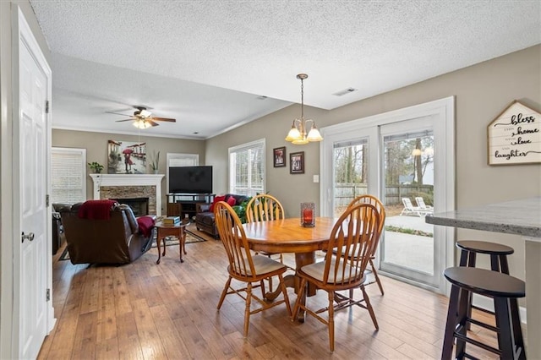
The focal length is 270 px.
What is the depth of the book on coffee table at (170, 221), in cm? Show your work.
Edges: (162, 221), (180, 220)
True span ≈ 27.0 cm
Apparent span = √((180 − 162)² + (221 − 220)²) = 18 px
Distance = focal length × true span / apparent span = 270 × 27.0 / 18 = 405.0 cm
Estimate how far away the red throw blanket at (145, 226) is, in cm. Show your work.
Edges: (145, 215), (145, 236)
True span ≈ 31.9 cm
Apparent span = 236 − 215 = 21 px
Distance = focal length × true span / apparent span = 270 × 31.9 / 21 = 410.1 cm
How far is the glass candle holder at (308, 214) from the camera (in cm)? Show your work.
Edges: (307, 202), (308, 227)
True span ≈ 24.7 cm
Apparent span = √((308 − 307)² + (227 − 202)²) = 25 px
Distance = focal length × true span / apparent span = 270 × 24.7 / 25 = 266.8 cm
